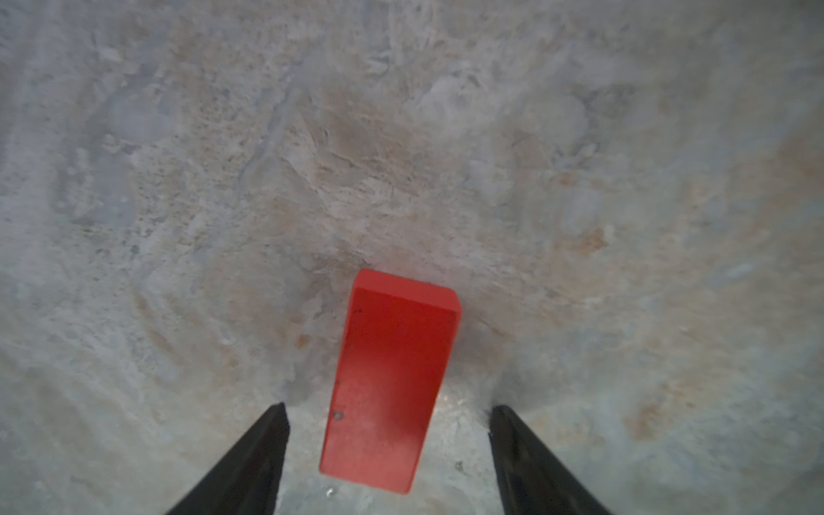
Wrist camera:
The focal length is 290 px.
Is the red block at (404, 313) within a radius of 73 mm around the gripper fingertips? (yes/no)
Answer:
Yes
